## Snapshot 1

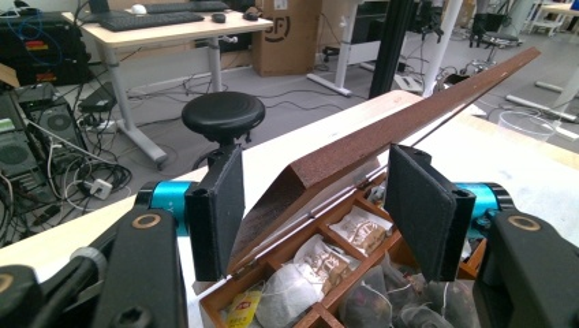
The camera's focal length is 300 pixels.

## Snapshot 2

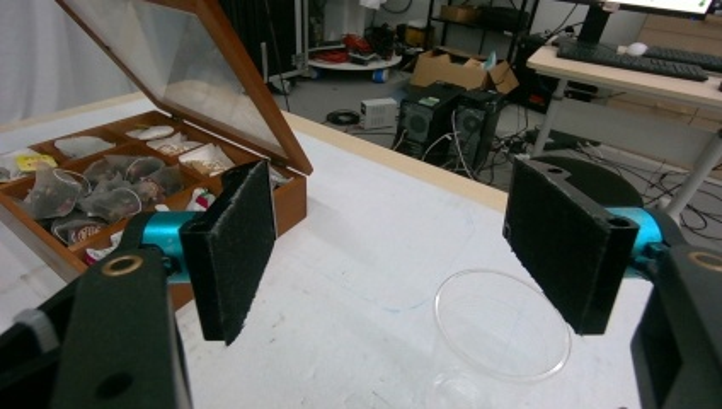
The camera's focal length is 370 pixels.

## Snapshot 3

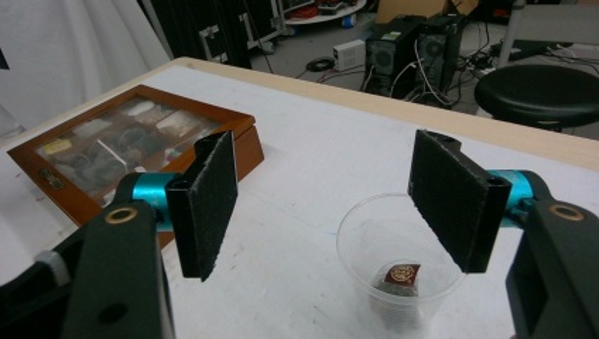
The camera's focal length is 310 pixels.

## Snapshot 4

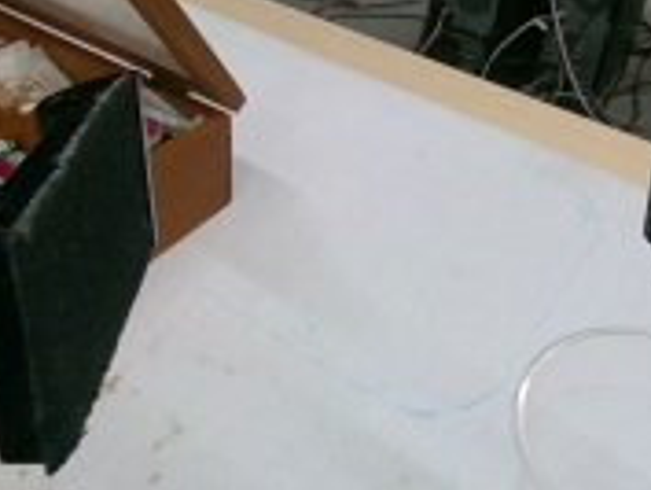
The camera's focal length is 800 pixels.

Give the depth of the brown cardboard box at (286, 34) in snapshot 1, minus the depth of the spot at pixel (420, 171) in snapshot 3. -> 238.9 centimetres
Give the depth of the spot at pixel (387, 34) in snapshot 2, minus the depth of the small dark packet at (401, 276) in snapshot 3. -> 288.7 centimetres
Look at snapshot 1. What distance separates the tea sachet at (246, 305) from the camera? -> 22.8 centimetres
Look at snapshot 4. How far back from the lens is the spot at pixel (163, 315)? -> 33.8 centimetres
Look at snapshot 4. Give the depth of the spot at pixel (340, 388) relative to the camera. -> 31.5 centimetres
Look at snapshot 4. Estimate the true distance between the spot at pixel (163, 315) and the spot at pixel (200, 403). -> 4.9 centimetres
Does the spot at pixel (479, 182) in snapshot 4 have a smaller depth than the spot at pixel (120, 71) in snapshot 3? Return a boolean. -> true
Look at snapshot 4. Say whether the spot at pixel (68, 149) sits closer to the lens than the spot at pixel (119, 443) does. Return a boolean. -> true
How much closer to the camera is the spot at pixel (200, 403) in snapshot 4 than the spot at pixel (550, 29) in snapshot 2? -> 243.8 centimetres
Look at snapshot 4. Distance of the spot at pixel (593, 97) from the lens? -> 173.2 centimetres
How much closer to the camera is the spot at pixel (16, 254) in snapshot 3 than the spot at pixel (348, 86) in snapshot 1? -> 219.6 centimetres
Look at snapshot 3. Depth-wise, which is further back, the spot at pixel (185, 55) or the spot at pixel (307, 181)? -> the spot at pixel (185, 55)
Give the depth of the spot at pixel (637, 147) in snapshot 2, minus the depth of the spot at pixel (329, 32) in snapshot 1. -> -136.6 centimetres
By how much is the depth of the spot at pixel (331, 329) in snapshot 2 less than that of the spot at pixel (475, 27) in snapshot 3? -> 193.2 centimetres
